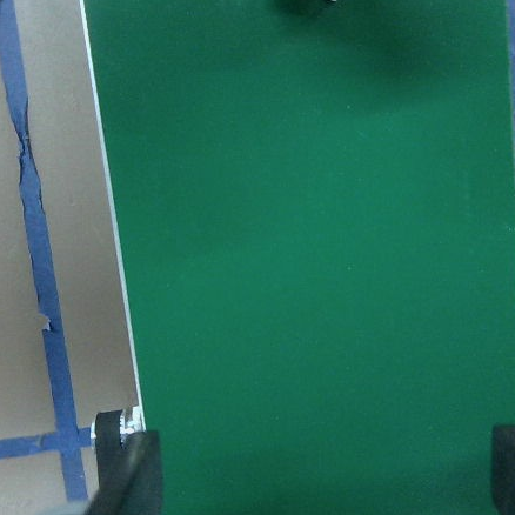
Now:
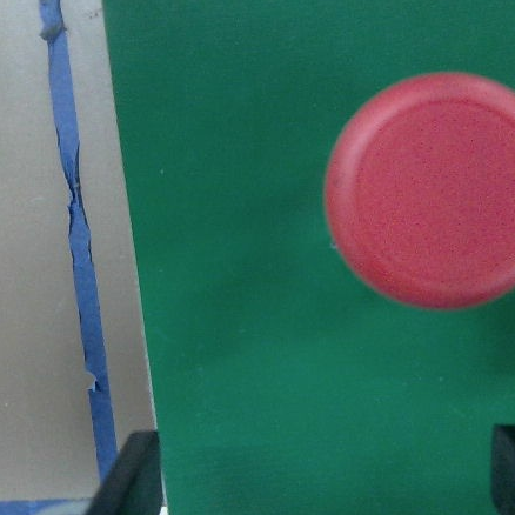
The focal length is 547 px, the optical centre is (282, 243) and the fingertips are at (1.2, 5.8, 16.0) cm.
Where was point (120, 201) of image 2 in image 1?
[72, 152]
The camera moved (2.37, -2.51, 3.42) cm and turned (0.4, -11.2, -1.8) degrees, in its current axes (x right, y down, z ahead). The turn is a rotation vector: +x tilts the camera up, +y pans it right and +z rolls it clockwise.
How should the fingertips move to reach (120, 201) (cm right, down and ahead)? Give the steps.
Same point in image 1: (72, 152)
Lens distortion: small
Corrected for the turn = (72, 152) rotated by (-0.4, 11.2, 1.8) degrees = (190, 156)
Shift in x = 190 - 120 = 70 px
Pixels from centre = 190 - 282 = -92 px
Depth = (focal length × move right - pixels from centre × move ahead) / shift = (547 × 2.37 - (-92) × 3.42) / 70 = (1296.39 - (-314.64)) / 70 = 1611.03 / 70 = 23.0 cm
Right of the camera = (x - centre x) × depth / focal length = (120 - 282) × 23.0 / 547 = -6.8 cm
Down from the camera = (y - centre y) × depth / focal length = (201 - 243) × 23.0 / 547 = -1.8 cm
From the fingertips = (right, down, depth) - fingertips = (-6.8, -1.8, 23.0) - (1.2, 5.8, 16.0) = (-8.0, -7.6, 7.0) cm
Between the fingers? no
